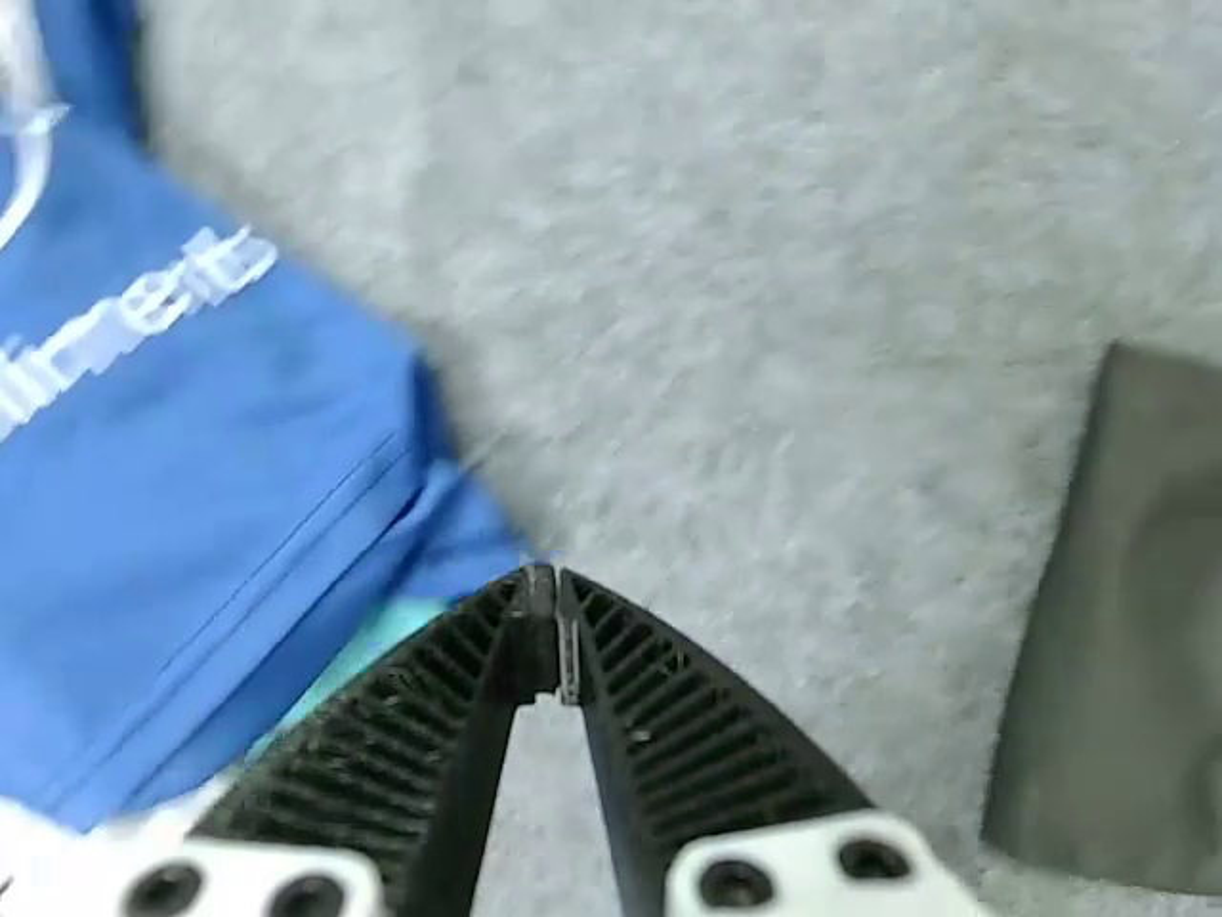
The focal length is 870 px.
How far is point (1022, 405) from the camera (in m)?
0.272
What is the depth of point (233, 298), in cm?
23.9
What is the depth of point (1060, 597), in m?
0.275
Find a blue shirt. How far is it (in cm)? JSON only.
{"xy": [174, 440], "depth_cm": 21.7}
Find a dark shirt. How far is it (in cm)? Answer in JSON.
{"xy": [1137, 612], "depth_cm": 27.5}
